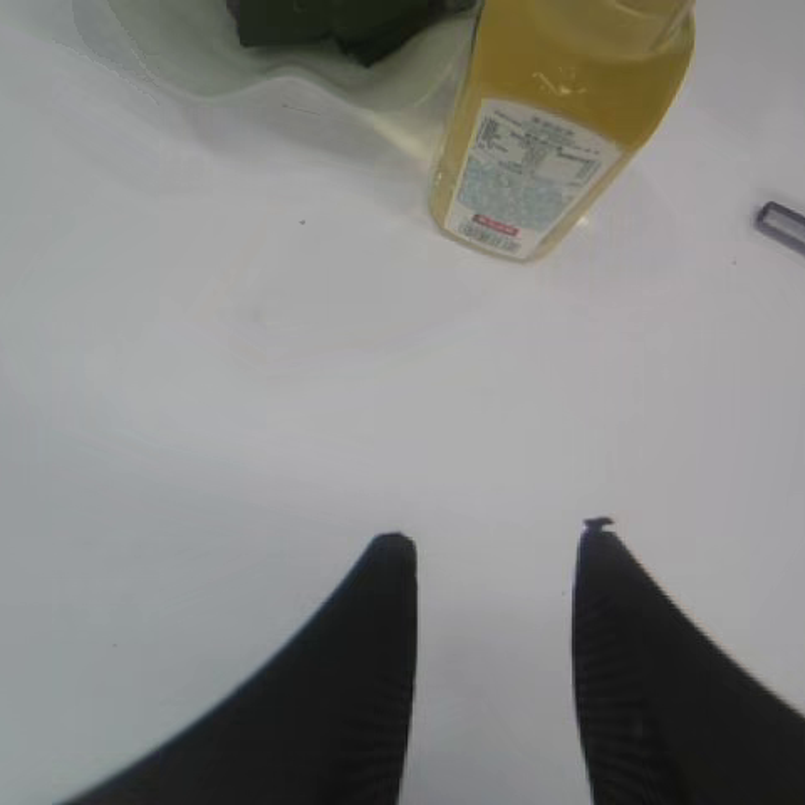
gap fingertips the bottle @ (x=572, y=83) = 0.150 m.
